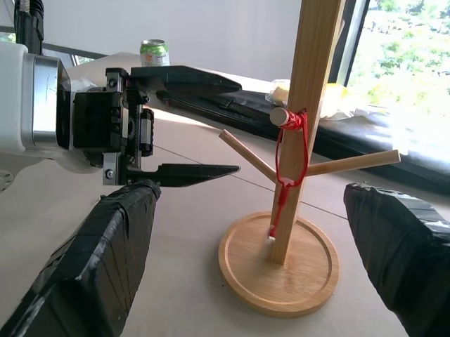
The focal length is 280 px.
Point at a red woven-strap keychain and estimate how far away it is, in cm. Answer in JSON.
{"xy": [297, 121], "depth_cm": 18.5}
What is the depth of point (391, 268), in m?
0.073
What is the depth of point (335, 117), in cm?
50.5
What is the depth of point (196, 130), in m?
0.553
